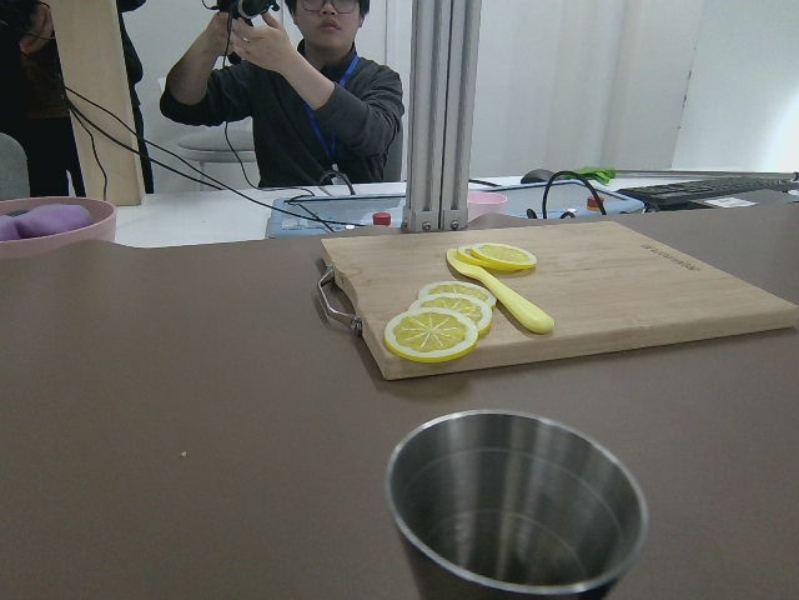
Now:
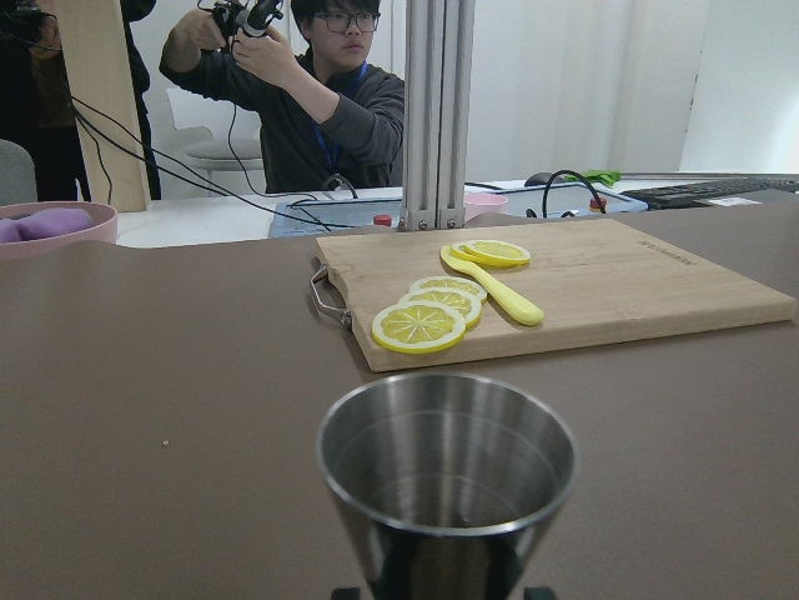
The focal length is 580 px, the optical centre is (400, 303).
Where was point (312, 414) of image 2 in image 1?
[328, 424]
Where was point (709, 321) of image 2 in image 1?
[715, 329]
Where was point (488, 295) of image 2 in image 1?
[497, 301]
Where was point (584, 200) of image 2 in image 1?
[582, 199]
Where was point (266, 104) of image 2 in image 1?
[260, 95]
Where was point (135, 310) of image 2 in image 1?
[142, 314]
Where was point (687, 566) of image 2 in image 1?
[706, 581]
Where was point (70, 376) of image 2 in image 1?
[81, 383]
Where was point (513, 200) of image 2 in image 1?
[512, 199]
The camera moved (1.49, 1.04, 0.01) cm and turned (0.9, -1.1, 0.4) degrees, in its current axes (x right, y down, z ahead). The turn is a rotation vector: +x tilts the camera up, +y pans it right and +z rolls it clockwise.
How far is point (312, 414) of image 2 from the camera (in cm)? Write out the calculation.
Match in image 1: (328, 424)
Lens distortion: small
Without the rotation = (328, 424) rotated by (-0.9, 1.1, -0.4) degrees = (340, 434)
Disparity in x = 340 - 312 = 28 px
Pixels from centre = 340 - 400 = -60 px
Depth = (focal length · move right - pixels from centre · move ahead) / disparity = (580 · 1.49 - (-60) · 0.01) / 28 = (864.2 - (-0.6)) / 28 = 864.8 / 28 = 30.9 cm
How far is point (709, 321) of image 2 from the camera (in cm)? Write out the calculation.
Match in image 1: (715, 329)
Lens distortion: small
Without the rotation = (715, 329) rotated by (-0.9, 1.1, -0.4) degrees = (730, 336)
Disparity in x = 730 - 709 = 21 px
Pixels from centre = 730 - 400 = 330 px
Depth = (focal length · move right - pixels from centre · move ahead) / disparity = (580 · 1.49 - 330 · 0.01) / 21 = (864.2 - 3.3) / 21 = 860.9 / 21 = 41.0 cm
